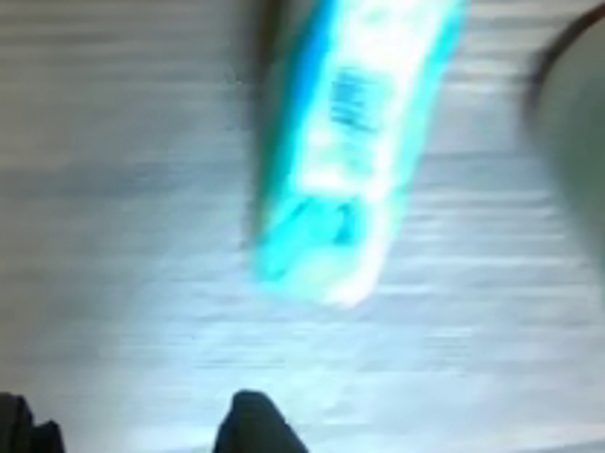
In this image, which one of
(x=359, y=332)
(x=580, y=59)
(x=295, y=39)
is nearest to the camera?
(x=295, y=39)

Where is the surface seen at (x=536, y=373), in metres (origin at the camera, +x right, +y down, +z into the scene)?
(0.063, 0.040, 0.290)

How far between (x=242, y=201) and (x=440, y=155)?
5.2 cm

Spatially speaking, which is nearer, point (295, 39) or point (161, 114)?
point (295, 39)

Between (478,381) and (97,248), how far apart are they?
11.5cm

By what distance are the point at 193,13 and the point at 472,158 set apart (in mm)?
80

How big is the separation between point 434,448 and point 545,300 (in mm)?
60

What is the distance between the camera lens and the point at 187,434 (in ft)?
0.983

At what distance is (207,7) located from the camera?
22.7 centimetres

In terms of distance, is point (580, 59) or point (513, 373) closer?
point (580, 59)

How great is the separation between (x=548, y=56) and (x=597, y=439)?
0.122m

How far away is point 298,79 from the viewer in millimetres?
187

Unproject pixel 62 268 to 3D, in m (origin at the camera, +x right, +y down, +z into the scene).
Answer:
(-0.068, 0.012, 0.266)

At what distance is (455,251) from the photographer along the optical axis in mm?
268

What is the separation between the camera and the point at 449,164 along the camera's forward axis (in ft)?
0.832

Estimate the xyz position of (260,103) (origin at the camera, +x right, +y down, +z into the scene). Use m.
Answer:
(-0.011, -0.031, 0.242)

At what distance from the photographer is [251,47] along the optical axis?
0.234 m

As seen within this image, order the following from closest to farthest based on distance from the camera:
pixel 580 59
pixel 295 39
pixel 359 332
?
pixel 295 39
pixel 580 59
pixel 359 332

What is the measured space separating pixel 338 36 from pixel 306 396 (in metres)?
0.143

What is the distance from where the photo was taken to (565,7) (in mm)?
233

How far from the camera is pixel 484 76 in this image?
0.791 feet

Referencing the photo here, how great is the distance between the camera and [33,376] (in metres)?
0.287
